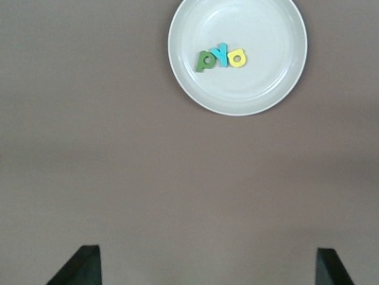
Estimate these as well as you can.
gripper pushed 0.67 m where it points... still short of the beige plate at x=262, y=18? Reply YES or NO. -> NO
In the image from the wrist camera, what shift lines the gripper up on the beige plate at x=262, y=18? -> 0.052 m right, 0.166 m up
